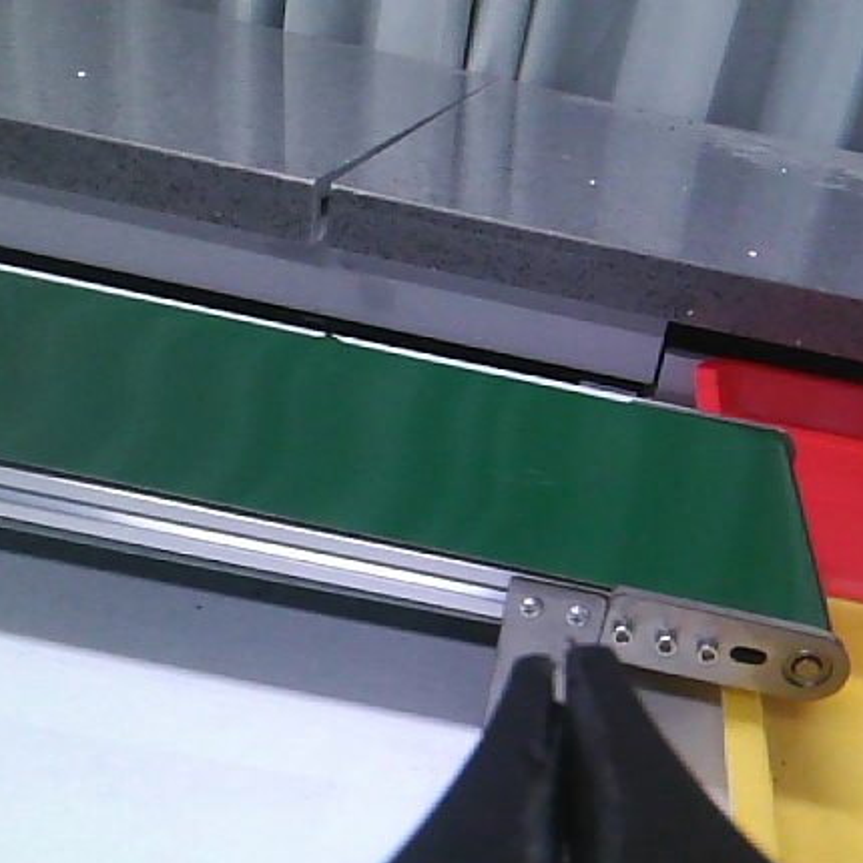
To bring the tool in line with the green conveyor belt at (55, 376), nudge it left.
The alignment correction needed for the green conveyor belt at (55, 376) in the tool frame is 198 millimeters to the left and 34 millimeters down.
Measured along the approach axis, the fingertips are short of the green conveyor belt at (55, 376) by 272 millimeters.
